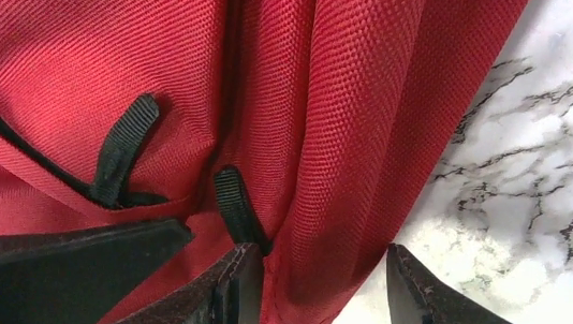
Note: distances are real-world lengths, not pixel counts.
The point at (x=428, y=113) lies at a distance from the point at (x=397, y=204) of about 0.03 metres.
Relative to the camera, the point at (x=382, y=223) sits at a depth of 0.15 metres.
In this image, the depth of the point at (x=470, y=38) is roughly 0.12 metres.
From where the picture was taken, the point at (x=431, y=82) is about 0.13 metres away.
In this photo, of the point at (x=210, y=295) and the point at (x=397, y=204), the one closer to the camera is the point at (x=210, y=295).
